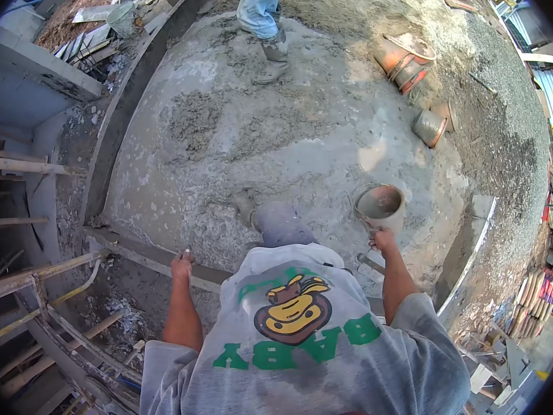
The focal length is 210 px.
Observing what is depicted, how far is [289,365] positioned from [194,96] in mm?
1236

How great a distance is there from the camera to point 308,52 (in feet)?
3.702

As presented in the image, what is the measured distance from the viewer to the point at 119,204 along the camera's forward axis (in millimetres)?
1055

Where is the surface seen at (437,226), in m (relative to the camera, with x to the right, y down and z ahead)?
(1.142, 0.134, 1.191)

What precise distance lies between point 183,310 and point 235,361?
0.866 ft

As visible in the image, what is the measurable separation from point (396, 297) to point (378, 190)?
0.875 metres

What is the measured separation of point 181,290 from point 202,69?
118.9cm

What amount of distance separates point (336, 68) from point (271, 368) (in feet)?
4.864

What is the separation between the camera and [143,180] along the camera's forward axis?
1062mm

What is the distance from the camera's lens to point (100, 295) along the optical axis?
1.188 meters

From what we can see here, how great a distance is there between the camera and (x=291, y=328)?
0.769 feet

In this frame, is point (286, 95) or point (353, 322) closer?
point (353, 322)

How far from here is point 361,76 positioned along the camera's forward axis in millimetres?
1127

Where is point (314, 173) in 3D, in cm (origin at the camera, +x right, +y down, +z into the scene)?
(21.9, -19.3, 119.4)

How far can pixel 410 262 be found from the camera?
3.968 ft

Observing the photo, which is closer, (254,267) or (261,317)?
(261,317)

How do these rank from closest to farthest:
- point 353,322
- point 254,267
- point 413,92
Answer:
point 353,322 < point 254,267 < point 413,92

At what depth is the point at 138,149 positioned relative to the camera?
1.042m

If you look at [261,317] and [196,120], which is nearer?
[261,317]

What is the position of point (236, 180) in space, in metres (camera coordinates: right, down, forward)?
(-0.217, -0.146, 1.141)

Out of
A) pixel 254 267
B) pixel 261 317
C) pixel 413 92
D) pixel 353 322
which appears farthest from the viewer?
pixel 413 92

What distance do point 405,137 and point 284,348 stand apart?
1.433m

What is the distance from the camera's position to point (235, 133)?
3.579ft
